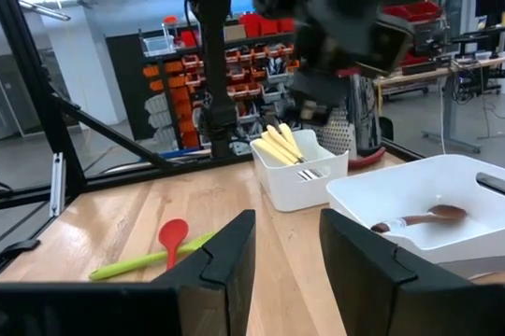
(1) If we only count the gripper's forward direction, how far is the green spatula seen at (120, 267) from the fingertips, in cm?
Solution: The green spatula seen at (120, 267): 23.6 cm.
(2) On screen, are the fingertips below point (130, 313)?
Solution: No.
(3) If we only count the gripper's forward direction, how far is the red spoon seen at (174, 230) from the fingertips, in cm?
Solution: The red spoon seen at (174, 230): 29.3 cm.
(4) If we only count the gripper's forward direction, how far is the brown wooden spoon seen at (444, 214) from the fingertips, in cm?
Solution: The brown wooden spoon seen at (444, 214): 25.5 cm.
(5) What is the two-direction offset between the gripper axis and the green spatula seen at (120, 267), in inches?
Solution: In gripper coordinates, pointing the fingers straight at the green spatula seen at (120, 267) calls for a shift of 7.7 in left and 8.1 in down.
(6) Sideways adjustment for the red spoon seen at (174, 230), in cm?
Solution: Maybe 13.4 cm left.
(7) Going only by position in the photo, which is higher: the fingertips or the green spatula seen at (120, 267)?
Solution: The fingertips are higher in the photo.
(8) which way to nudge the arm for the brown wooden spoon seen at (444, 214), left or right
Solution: For the brown wooden spoon seen at (444, 214), it's right.
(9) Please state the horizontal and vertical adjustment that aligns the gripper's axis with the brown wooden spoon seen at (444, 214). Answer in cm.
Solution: To line the gripper up with the brown wooden spoon seen at (444, 214) in its own frame, it should move 23.4 cm right and 13.5 cm down.
